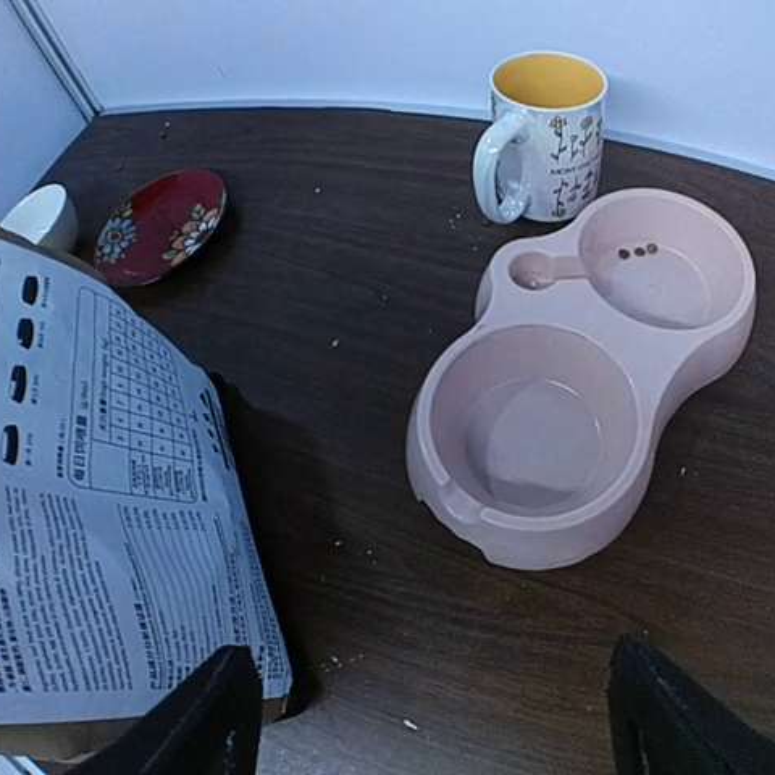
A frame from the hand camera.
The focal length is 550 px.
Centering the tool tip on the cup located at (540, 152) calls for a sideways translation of 8.0 cm right.
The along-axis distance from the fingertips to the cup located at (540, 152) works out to 34.0 cm.
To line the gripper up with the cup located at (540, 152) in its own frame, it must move 9.3 cm up.
